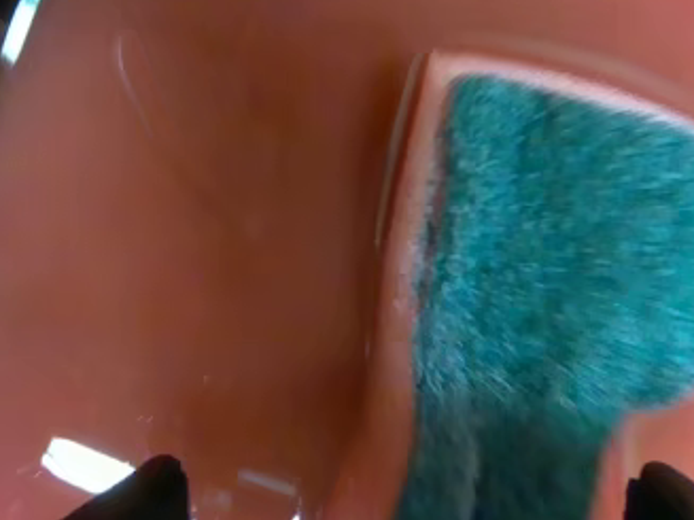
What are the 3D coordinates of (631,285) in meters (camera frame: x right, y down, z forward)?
(0.040, 0.004, 0.093)

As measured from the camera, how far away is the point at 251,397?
0.105 meters

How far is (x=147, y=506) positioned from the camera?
0.275ft

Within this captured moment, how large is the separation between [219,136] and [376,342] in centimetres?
3.6

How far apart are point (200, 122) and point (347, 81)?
2.1cm

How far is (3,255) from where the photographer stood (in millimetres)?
100

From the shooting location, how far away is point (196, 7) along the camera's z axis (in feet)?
0.301

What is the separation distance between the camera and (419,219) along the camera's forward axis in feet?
0.305

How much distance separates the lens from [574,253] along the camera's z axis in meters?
0.092

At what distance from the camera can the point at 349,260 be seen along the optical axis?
0.099m

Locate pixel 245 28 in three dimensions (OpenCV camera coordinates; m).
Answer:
(-0.013, -0.031, 0.092)

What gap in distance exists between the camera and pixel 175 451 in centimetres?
10.7

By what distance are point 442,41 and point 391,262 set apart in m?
0.031

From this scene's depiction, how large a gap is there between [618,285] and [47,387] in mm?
84

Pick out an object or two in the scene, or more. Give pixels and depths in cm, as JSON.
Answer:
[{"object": "teal sponge", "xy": [578, 293], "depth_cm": 9.3}]
